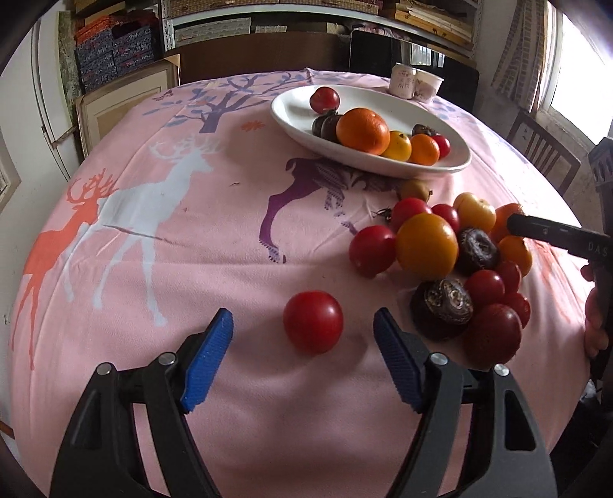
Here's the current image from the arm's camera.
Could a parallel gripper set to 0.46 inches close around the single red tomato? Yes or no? no
